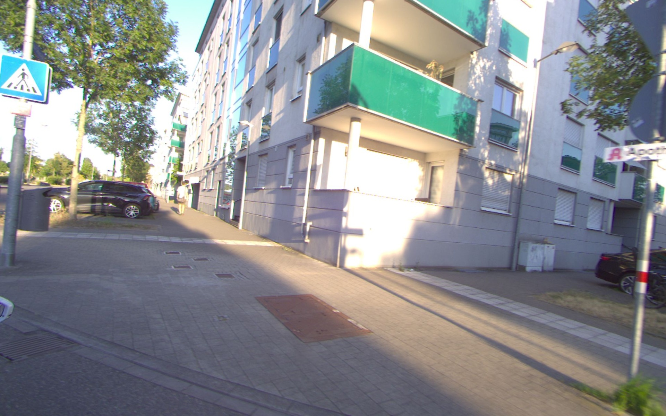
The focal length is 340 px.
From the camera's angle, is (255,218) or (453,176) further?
(255,218)

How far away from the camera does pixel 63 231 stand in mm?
9135

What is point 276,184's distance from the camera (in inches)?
480

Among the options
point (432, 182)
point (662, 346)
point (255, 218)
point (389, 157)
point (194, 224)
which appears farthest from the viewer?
point (194, 224)

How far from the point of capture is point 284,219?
36.8 feet

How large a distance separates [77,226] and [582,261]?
19379 millimetres

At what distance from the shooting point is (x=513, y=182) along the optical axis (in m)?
11.9

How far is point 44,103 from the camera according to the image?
546 cm

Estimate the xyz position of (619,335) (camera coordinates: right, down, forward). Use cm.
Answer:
(454, 181, 545)

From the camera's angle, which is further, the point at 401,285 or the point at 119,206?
the point at 119,206

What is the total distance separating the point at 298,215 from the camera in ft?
33.5

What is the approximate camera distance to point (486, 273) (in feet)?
34.5

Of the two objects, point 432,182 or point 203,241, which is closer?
point 203,241

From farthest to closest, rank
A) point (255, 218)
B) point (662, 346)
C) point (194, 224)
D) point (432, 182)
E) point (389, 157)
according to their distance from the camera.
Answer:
point (194, 224) > point (255, 218) > point (432, 182) > point (389, 157) > point (662, 346)

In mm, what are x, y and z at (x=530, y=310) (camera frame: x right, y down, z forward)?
(3595, 1649, 6279)

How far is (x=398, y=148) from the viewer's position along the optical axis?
1078 centimetres

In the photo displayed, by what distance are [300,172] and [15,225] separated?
310 inches

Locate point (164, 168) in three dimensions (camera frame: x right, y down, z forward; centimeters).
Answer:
(-3794, -1054, 7637)

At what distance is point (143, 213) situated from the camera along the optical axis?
15.1 metres

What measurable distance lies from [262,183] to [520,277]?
388 inches

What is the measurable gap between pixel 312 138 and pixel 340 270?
12.6ft

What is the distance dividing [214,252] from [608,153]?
7.82 m

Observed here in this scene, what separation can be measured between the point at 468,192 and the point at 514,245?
3.23 m
